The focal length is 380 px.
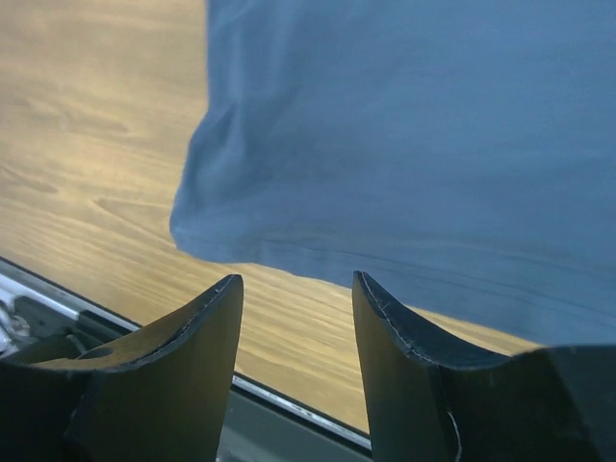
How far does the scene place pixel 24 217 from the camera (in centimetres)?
39.2

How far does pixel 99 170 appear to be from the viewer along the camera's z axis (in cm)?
33.9

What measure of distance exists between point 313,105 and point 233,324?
175mm

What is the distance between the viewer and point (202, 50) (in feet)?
0.909

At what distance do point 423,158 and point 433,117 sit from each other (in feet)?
0.081

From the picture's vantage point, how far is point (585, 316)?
222 millimetres

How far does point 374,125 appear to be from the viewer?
0.243 m

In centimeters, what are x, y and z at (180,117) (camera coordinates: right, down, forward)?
(-10.1, -9.1, 29.6)

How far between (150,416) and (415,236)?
8.27 inches

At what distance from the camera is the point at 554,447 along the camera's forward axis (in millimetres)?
32

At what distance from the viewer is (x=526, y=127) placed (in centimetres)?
21.3

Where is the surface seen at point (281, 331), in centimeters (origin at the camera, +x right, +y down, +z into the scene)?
(-2.3, 7.8, 30.4)

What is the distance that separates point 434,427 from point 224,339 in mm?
73

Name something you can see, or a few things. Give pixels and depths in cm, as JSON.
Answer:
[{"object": "shirt", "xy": [433, 125], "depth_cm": 23.1}]

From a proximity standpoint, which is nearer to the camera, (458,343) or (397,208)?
(458,343)

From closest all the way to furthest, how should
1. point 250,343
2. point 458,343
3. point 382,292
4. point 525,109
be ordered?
1. point 458,343
2. point 382,292
3. point 525,109
4. point 250,343

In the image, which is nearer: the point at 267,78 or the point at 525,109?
the point at 525,109

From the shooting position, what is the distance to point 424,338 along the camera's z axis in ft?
0.273
